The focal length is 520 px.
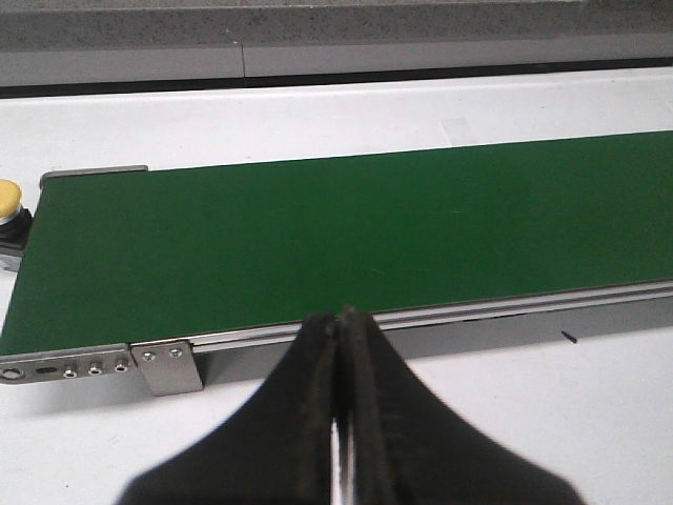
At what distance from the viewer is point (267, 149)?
0.536 metres

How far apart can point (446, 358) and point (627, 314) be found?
162mm

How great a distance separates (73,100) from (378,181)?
36.6 cm

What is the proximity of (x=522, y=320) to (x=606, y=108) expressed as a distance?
33.5cm

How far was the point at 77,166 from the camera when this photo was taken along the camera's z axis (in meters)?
0.502

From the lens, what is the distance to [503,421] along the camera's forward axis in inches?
14.36

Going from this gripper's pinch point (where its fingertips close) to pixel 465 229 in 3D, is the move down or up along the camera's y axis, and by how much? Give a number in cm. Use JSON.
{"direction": "up", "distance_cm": 3.4}

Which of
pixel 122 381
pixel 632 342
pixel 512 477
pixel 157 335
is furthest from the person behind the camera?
pixel 632 342

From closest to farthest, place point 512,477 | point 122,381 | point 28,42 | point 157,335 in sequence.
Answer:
1. point 512,477
2. point 157,335
3. point 122,381
4. point 28,42

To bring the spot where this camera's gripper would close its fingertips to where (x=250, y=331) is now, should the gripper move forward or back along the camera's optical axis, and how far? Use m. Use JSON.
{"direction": "forward", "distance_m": 0.208}

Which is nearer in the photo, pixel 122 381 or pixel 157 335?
pixel 157 335

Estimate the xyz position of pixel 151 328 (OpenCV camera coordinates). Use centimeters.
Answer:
(-11.3, 5.9, 31.8)

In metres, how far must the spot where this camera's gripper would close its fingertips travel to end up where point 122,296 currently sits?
0.255

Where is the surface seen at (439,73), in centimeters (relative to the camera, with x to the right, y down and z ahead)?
(12.3, -19.1, 63.0)

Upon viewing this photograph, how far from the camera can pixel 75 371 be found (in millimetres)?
311

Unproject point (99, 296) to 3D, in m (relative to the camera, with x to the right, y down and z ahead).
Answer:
(-0.151, 0.041, 0.331)

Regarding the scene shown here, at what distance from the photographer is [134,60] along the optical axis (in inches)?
21.74

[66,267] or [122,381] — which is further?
[122,381]

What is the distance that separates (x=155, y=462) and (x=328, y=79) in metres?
0.439

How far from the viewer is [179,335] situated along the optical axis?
31.6 cm

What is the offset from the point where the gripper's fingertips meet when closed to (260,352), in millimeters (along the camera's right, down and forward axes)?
(-58, 58, 274)

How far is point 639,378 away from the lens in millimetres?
391

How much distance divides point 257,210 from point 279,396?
0.317 metres

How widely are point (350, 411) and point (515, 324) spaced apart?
358 millimetres

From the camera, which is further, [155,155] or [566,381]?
[155,155]

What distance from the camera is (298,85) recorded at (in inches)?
23.97

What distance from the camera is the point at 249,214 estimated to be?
0.384m
